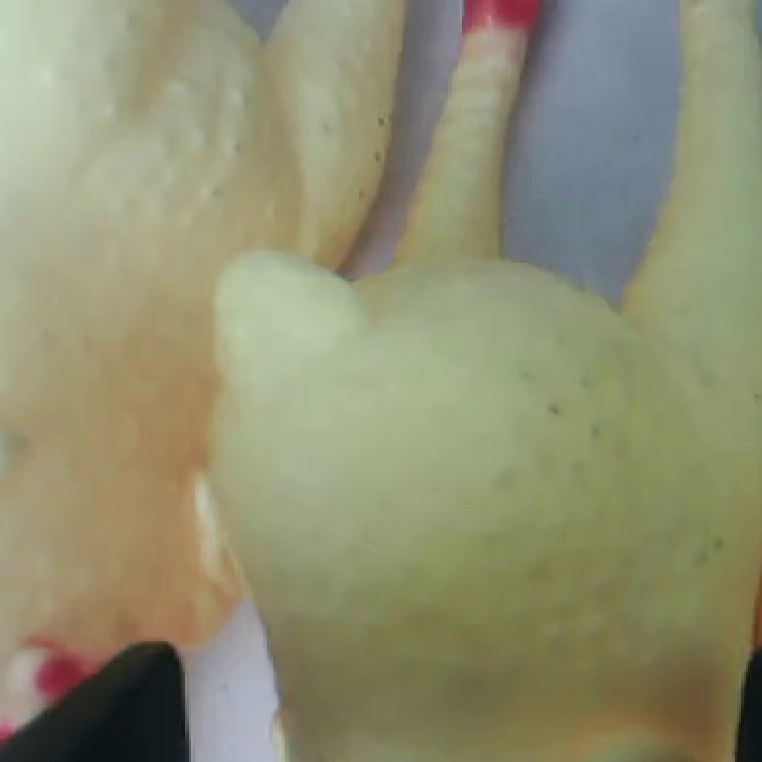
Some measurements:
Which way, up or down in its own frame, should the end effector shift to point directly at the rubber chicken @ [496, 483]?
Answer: up
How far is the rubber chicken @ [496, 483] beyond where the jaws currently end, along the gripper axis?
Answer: 0.007 metres
